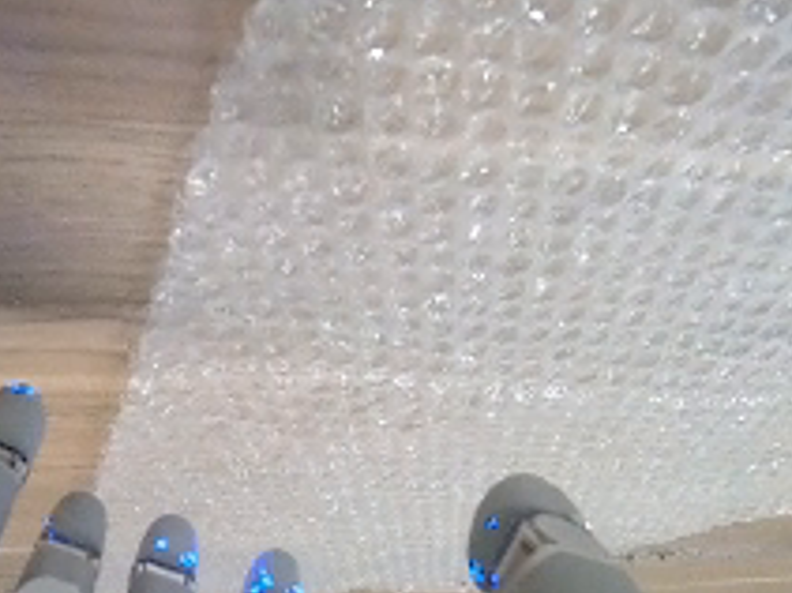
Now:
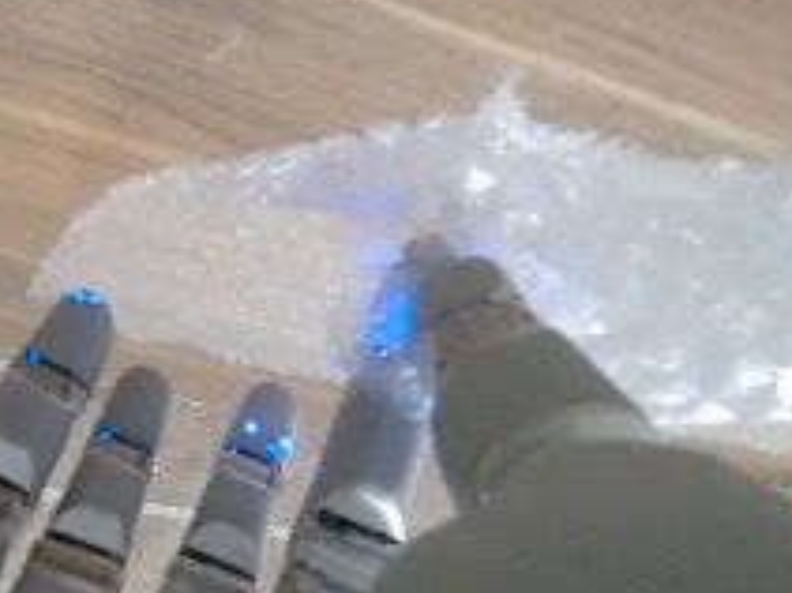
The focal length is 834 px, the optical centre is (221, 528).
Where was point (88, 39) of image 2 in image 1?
[93, 277]
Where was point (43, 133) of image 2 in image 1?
[49, 399]
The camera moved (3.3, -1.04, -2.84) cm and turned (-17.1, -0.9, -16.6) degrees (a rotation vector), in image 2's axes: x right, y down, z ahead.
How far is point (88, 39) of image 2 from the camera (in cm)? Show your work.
Match in image 1: (93, 277)
Lens distortion: small, but non-square pixels can throw off triangulation
Depth ≈ 22.4 cm
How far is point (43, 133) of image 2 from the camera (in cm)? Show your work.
Match in image 1: (49, 399)
Lens distortion: small, but non-square pixels can throw off triangulation
Depth ≈ 28.9 cm
